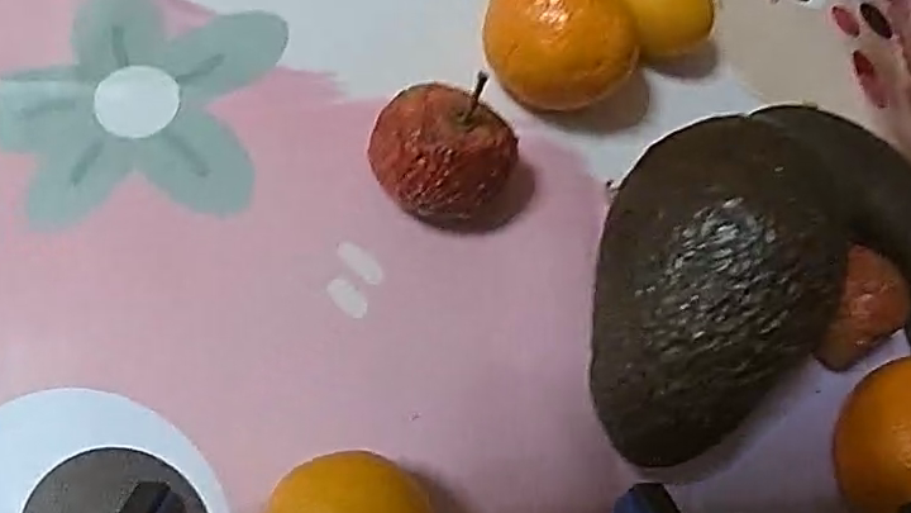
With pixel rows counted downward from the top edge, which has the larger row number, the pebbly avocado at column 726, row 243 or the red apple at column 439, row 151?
The pebbly avocado.
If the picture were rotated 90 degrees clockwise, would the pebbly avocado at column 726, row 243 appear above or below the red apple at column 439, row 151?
Below.
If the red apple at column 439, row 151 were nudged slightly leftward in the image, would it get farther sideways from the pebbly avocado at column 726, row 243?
Yes.
